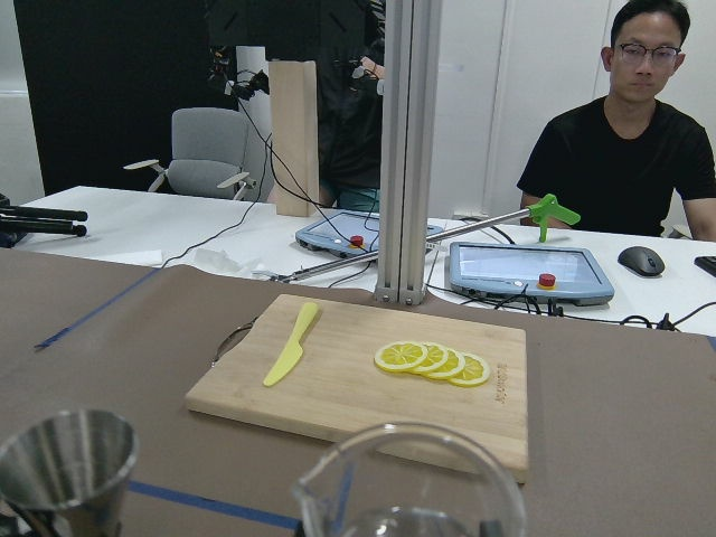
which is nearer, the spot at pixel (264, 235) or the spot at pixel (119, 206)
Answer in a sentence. The nearer one is the spot at pixel (264, 235).
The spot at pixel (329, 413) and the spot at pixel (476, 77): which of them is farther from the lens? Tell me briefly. The spot at pixel (476, 77), I'd say.
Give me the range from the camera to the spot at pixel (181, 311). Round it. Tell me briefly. Looks like 71 centimetres.
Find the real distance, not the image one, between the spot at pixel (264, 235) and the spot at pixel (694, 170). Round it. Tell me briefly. Roughly 116 centimetres in a straight line.
